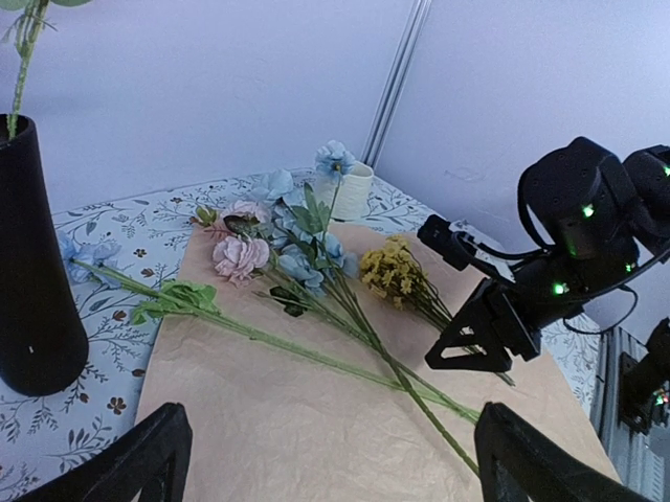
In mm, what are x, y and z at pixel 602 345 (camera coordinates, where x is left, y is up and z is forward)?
(-507, -186, 519)

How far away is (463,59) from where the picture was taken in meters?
0.692

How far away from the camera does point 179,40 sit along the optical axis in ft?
1.348

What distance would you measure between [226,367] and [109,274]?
0.159 metres

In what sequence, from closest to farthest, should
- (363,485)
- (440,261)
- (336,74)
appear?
(363,485) < (440,261) < (336,74)

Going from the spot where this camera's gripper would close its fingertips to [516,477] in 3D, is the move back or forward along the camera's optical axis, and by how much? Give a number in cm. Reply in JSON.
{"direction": "back", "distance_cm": 2.7}

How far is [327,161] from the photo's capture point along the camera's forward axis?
0.505 meters

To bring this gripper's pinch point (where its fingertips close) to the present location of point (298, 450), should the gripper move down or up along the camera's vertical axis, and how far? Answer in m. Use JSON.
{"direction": "down", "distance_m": 0.117}

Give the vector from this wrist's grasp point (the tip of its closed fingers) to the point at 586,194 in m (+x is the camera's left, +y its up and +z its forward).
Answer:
(-0.154, 0.084, 0.083)

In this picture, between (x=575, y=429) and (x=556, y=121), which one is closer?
(x=575, y=429)

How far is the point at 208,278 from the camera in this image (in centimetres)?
40.3

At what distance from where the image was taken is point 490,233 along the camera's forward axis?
2.521 feet

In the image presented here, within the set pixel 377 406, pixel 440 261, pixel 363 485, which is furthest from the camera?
pixel 440 261

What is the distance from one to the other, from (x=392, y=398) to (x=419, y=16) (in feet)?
2.642

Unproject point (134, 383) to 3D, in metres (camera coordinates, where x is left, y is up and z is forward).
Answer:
(0.175, -0.121, 0.267)

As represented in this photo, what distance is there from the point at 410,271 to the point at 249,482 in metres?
0.327

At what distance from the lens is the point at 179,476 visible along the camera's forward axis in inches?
3.22

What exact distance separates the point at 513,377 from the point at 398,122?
661mm

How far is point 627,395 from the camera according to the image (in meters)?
0.405

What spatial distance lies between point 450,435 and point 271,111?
57.8cm

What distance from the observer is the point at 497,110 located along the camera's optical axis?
0.679 metres

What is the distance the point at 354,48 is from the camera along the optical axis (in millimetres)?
663

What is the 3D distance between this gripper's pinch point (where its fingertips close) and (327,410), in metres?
0.232

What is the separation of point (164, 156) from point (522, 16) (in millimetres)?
752

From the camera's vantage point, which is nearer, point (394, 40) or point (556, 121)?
point (556, 121)

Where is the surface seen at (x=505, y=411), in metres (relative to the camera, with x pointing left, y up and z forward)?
(-0.047, -0.044, 0.081)

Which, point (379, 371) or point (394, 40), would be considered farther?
point (394, 40)
